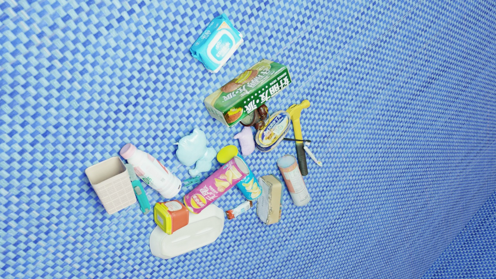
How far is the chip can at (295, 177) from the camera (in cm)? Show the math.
Opposite edges: (284, 155), (305, 205)
Physical span parallel to the image plane: about 20.0 cm
Apparent span = sqrt((305 - 284)^2 + (205 - 155)^2) = 54 px
Focal length: about 360 px
Distance = focal length * physical span / apparent span = 360 * 20.0 / 54 = 133.3 cm
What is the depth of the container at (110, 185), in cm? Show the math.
Opposite edges: (101, 161), (124, 208)
Physical span parallel to the image plane: about 13.5 cm
Apparent span = sqrt((124 - 101)^2 + (208 - 161)^2) = 52 px
Distance = focal length * physical span / apparent span = 360 * 13.5 / 52 = 93.5 cm
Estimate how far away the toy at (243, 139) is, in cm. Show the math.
Opposite edges: (242, 129), (253, 151)
Physical span parallel to the image plane: about 7.9 cm
Apparent span = sqrt((253 - 242)^2 + (151 - 129)^2) = 25 px
Distance = focal length * physical span / apparent span = 360 * 7.9 / 25 = 113.8 cm
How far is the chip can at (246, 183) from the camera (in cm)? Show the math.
Opposite edges: (222, 147), (259, 196)
Physical span parallel to the image plane: about 19.9 cm
Apparent span = sqrt((259 - 222)^2 + (196 - 147)^2) = 61 px
Distance = focal length * physical span / apparent span = 360 * 19.9 / 61 = 117.4 cm
